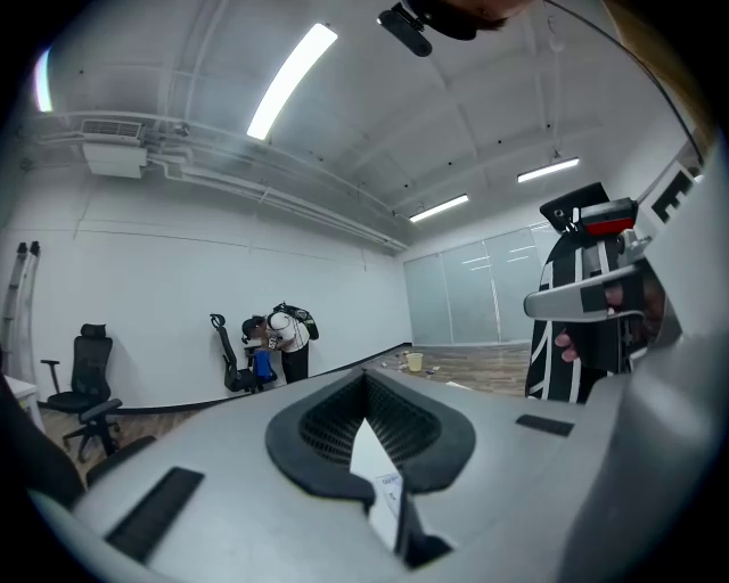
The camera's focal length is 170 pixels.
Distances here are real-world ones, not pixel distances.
[INFO] the point at (x=281, y=313) ↔ the point at (x=497, y=331) distance: 4.40m
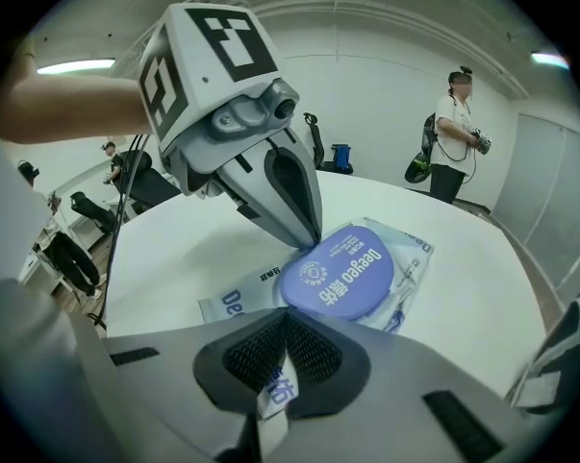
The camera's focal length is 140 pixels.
[INFO] the lid at (x=349, y=274) ↔ the point at (x=386, y=132) distance: 2.86m
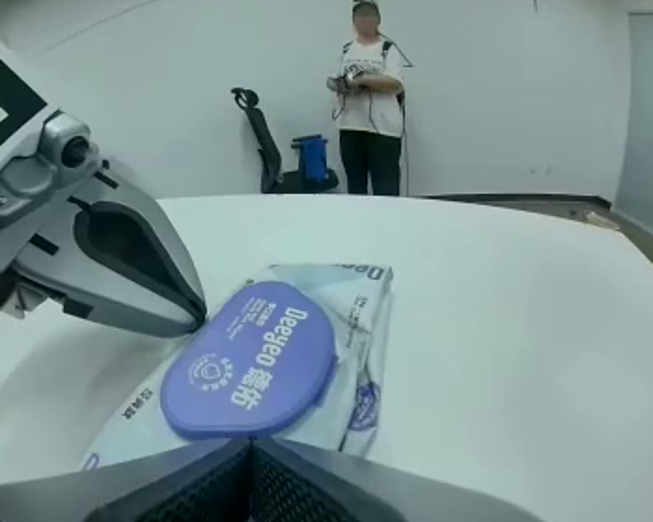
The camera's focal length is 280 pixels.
[INFO] the point at (x=127, y=196) ↔ the person at (x=366, y=92) distance: 2.18m
